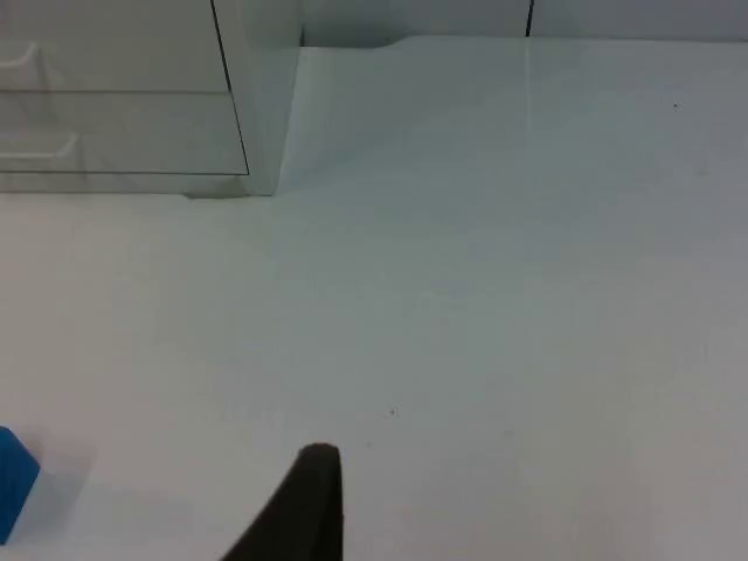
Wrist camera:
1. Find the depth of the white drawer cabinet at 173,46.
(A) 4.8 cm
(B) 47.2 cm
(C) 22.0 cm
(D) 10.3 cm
B
